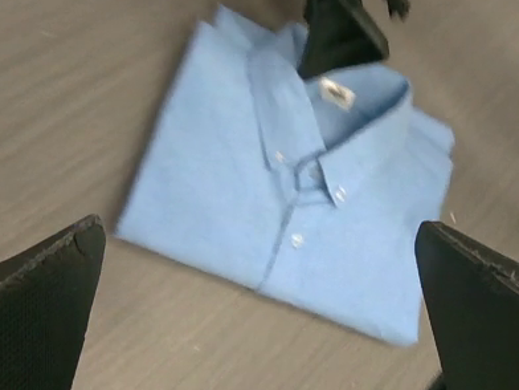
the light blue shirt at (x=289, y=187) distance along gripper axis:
18.4 cm
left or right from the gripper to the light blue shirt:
Right
